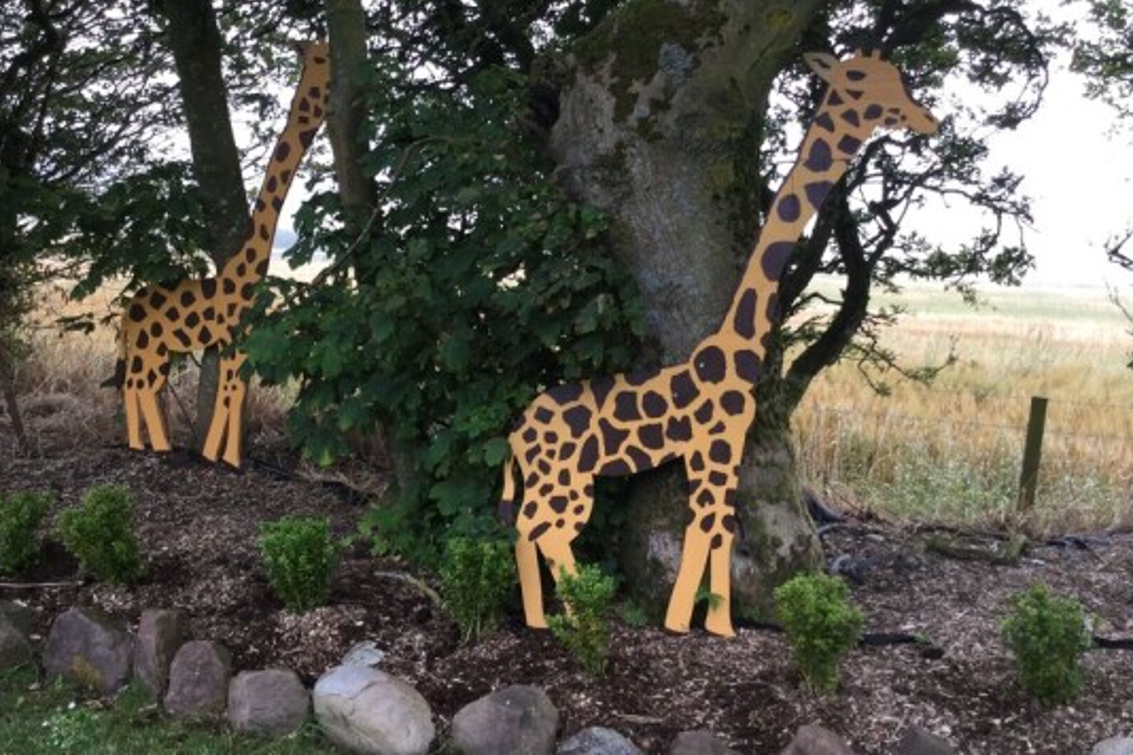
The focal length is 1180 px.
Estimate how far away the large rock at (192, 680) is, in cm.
426.2
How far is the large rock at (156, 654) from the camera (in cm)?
440.6
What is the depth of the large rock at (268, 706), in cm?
410.5
